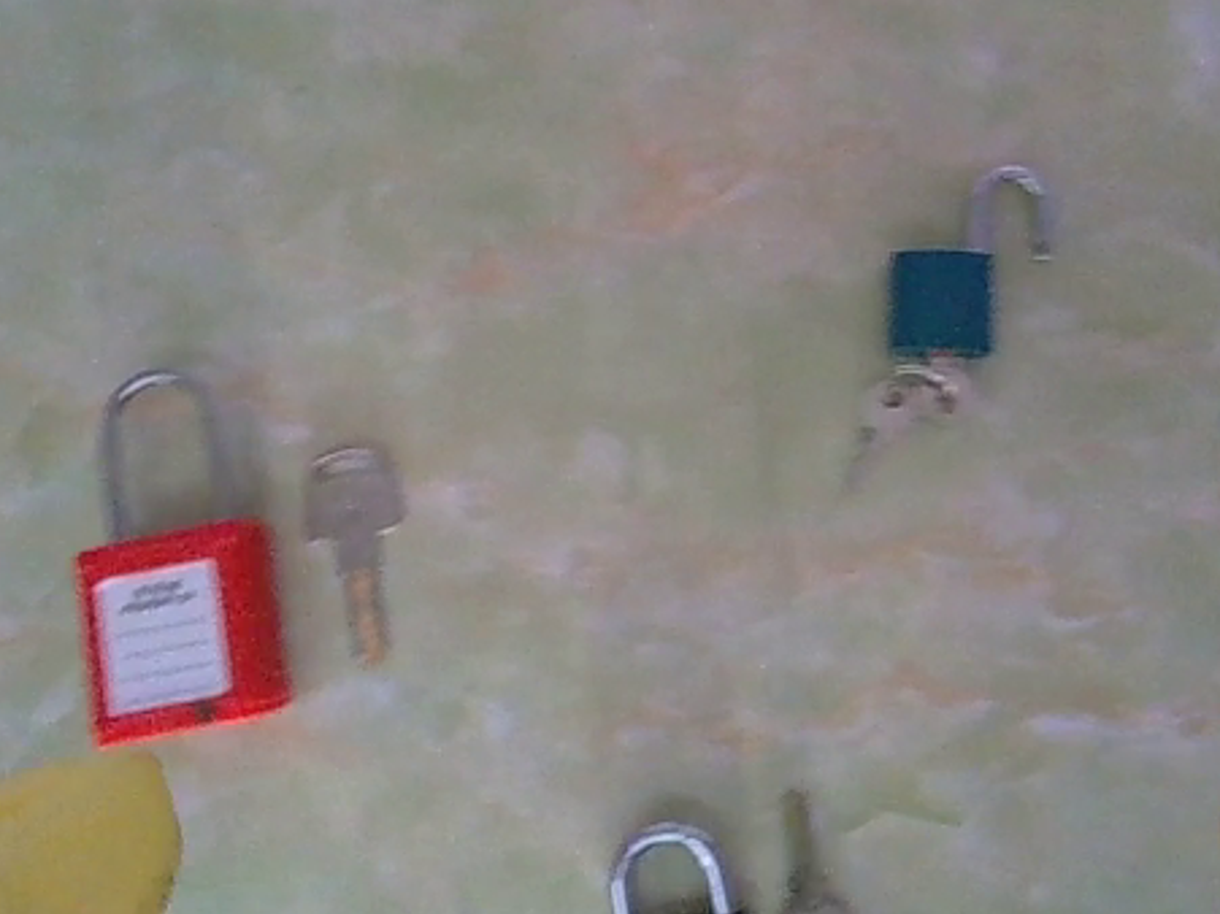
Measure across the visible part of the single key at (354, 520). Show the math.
Real size ≈ 5.0 cm
Opposite edges: (354, 444), (354, 650)
Apparent size = 650 - 444 = 206 px
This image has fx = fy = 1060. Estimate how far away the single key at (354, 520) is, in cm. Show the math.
Depth = focal length · real size / apparent size = 1060 · 5.0 / 206 = 25.7 cm
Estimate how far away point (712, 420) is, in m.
0.26
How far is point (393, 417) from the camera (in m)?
0.26
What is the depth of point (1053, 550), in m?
0.25
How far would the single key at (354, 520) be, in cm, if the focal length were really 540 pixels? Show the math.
Depth = focal length · real size / apparent size = 540 · 5.0 / 206 = 13.1 cm
